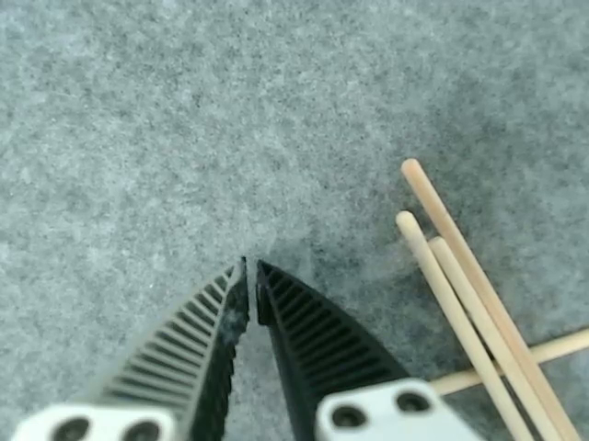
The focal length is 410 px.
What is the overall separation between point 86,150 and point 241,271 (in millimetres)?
62

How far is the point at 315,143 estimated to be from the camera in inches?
5.28

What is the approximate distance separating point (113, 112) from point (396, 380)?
0.360ft

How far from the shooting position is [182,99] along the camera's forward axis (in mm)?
130

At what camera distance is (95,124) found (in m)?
0.13

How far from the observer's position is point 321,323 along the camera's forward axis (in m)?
0.10

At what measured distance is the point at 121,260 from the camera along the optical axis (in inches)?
5.19

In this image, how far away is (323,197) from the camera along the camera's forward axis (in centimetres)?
13.6

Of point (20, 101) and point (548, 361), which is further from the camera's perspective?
point (548, 361)

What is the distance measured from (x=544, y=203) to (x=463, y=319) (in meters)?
0.05

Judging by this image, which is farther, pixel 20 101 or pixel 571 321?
pixel 571 321

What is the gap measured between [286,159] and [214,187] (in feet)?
0.08

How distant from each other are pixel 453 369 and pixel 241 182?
0.318 ft

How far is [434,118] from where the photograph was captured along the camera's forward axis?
0.448ft

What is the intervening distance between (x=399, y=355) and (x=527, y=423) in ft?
0.17

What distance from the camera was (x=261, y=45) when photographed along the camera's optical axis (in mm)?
130

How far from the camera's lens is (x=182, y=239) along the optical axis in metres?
0.13

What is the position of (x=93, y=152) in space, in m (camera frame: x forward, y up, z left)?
(0.129, 0.021, 0.062)

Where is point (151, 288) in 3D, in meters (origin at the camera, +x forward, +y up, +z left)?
(0.133, -0.021, 0.046)

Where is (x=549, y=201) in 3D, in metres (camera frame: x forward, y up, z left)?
(0.143, 0.007, -0.087)
